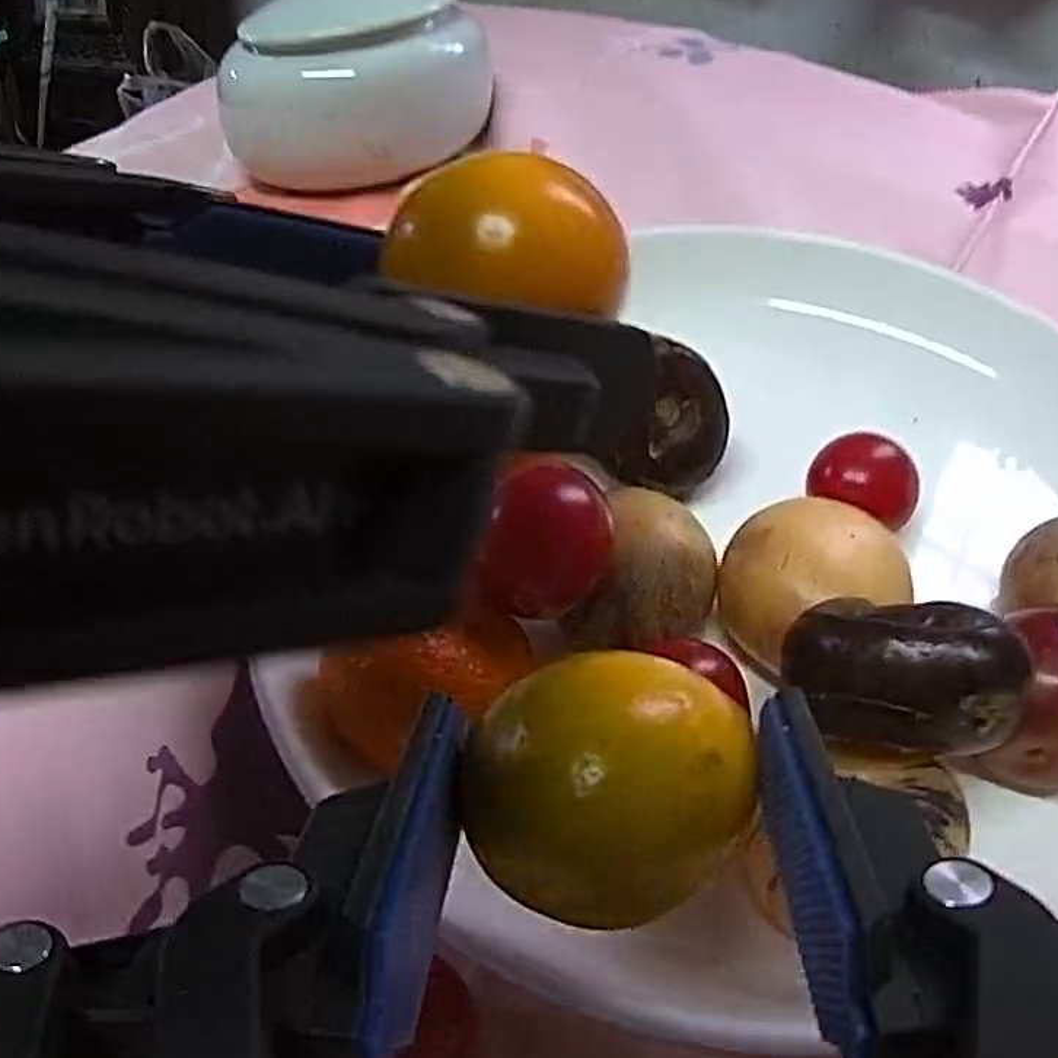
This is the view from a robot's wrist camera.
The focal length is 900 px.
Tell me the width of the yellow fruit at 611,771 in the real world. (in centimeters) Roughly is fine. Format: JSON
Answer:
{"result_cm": 4}
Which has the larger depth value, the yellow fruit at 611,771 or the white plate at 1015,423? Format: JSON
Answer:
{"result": "white plate"}
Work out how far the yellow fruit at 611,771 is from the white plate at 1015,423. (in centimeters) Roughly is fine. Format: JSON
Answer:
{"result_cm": 21}
